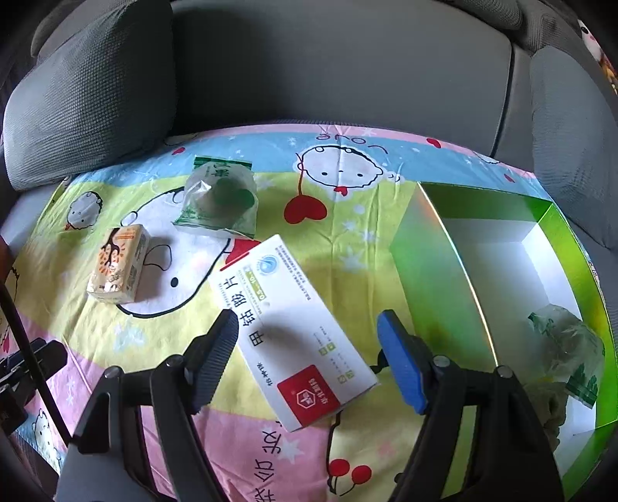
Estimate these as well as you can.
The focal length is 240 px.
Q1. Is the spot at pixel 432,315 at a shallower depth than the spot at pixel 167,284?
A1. Yes

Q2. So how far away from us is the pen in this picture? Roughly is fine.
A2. No pen in view, so I can't say.

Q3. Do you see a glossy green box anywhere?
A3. Yes

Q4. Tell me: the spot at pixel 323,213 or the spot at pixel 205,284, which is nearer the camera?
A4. The spot at pixel 205,284

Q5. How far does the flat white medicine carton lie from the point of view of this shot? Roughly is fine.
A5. 12 centimetres

